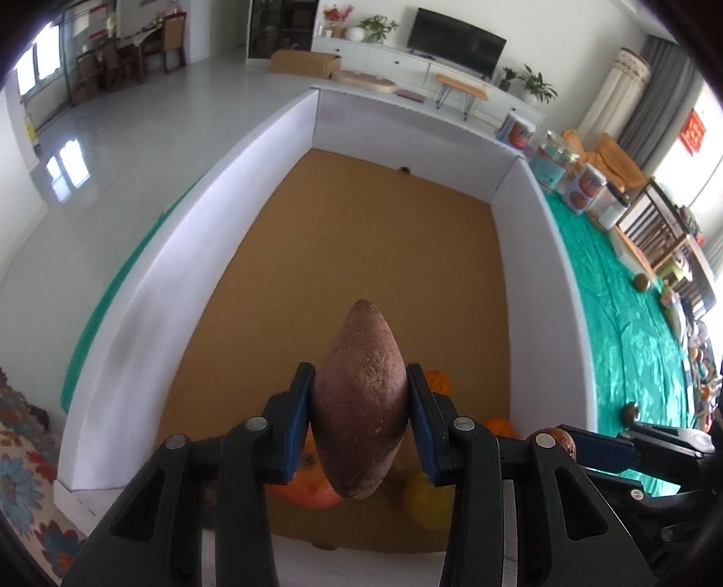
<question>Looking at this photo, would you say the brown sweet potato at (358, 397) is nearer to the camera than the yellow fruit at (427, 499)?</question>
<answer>Yes.</answer>
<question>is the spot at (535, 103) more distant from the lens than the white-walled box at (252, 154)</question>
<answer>Yes.</answer>
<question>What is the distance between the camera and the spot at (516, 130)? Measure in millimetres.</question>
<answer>398 mm.</answer>
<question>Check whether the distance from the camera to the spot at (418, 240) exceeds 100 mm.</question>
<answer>Yes.</answer>
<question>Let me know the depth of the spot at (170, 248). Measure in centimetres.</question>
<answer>14.9 cm.</answer>
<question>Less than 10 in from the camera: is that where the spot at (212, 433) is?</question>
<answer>Yes.</answer>
